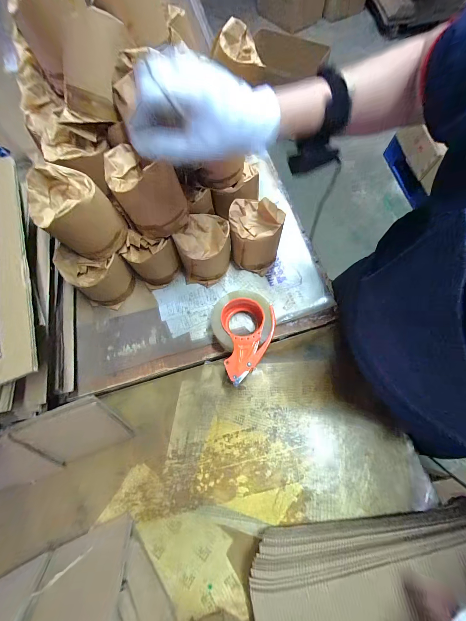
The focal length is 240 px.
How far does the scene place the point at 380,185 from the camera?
50.4 centimetres

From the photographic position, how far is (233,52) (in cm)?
48.0

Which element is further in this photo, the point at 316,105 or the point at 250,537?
the point at 250,537

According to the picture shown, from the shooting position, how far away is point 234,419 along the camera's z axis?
1.446 ft

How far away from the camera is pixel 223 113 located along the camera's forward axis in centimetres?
24.4

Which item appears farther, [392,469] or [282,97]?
[392,469]

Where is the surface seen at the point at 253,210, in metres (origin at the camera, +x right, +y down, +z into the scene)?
(0.039, -0.196, 0.472)

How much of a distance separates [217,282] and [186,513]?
16.43 inches

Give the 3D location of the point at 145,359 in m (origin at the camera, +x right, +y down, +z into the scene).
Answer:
(-0.173, 0.097, 0.477)

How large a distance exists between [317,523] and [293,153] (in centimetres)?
55.7

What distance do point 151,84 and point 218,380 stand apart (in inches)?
16.66

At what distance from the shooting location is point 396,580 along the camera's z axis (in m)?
0.327

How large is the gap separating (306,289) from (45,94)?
2.014 ft

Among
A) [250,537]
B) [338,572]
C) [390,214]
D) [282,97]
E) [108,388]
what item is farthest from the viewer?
[390,214]

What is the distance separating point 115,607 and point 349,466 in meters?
0.394

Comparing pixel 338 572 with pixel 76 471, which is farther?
pixel 76 471

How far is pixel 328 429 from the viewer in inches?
17.06

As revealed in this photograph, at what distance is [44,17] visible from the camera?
35.2cm

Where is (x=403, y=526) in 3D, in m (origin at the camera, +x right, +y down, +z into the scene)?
(0.262, 0.332, 0.371)

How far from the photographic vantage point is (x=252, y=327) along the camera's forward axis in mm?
494

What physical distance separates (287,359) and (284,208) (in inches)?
14.90

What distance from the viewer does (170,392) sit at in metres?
0.460

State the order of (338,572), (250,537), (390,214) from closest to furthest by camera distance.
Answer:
(338,572) < (250,537) < (390,214)
